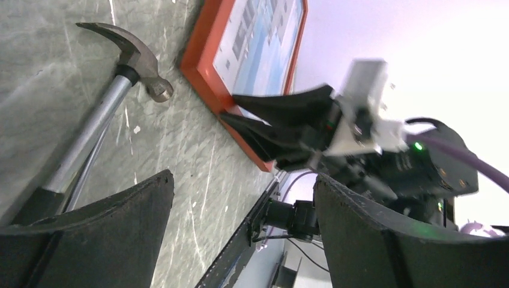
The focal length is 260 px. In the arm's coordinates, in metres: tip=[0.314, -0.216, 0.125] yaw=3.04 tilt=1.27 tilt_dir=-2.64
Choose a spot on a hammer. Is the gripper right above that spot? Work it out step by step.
Hammer: at (137, 65)
Where the gripper would land: (101, 151)
Error right in the image ≈ 0.026 m
Error up in the image ≈ 0.059 m
Image right, in the arm's axes = (cos(yaw), sin(yaw)) = (cos(3.04), sin(3.04)) = (-0.995, 0.101)
Image up, in the arm's axes = (-sin(yaw), cos(yaw)) = (-0.101, -0.995)
Move = error right * image right + error up * image up = 0.026 * (-0.995, 0.101) + 0.059 * (-0.101, -0.995) = (-0.032, -0.056) m
Target = tip + move = (0.314, -0.216) + (-0.032, -0.056) = (0.282, -0.272) m
Length of the move = sqrt((-0.032)^2 + (-0.056)^2) = 0.064 m
Lined up (within 0.02 m)? 0.064 >= 0.02, so no
